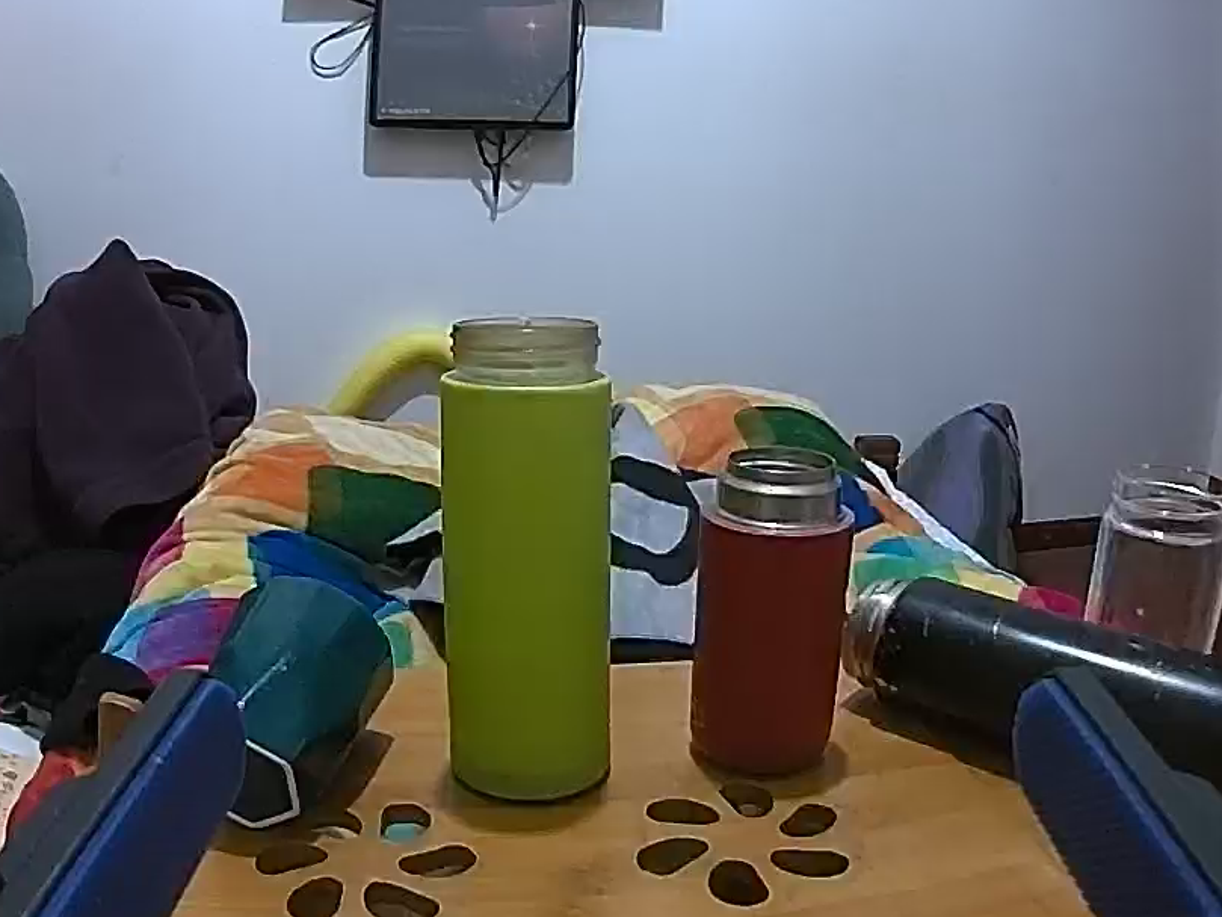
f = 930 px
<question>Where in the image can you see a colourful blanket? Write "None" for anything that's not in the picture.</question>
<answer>column 328, row 494</answer>
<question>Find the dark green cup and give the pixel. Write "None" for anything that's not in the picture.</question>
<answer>column 299, row 691</answer>
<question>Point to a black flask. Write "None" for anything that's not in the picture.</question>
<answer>column 1160, row 691</answer>
